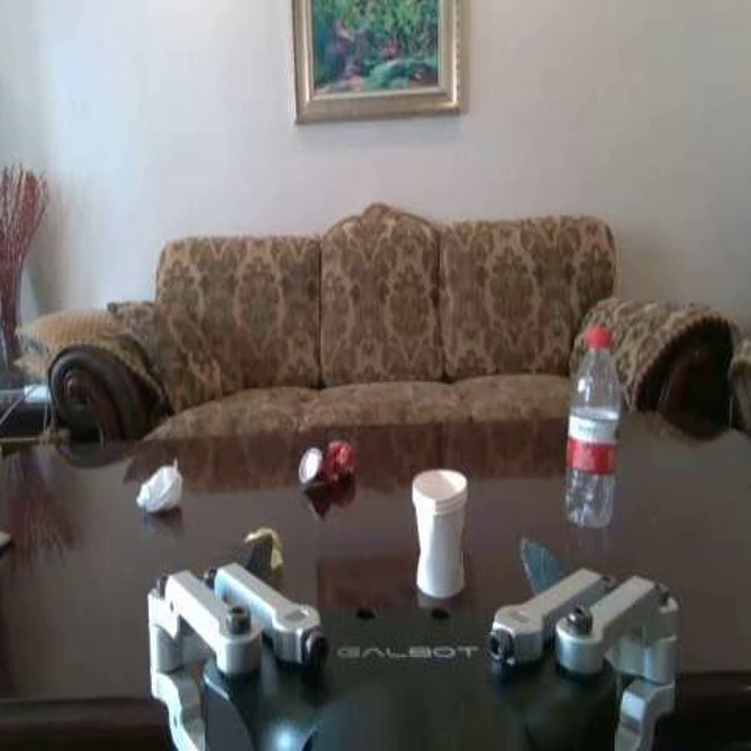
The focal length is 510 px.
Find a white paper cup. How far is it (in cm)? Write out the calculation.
Position in the image: (441, 488)
Edge pixels: (420, 534), (462, 534)
Size in pixels = 462 − 420 = 42 px
Real size ≈ 4.5 cm
Depth = focal length × real size ÷ size in pixels = 510 × 4.5 ÷ 42 = 54.6 cm
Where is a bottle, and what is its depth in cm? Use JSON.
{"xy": [595, 413], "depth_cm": 67.8}
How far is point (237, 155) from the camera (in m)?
2.472
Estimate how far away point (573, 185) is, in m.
2.430
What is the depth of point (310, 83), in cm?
241.2
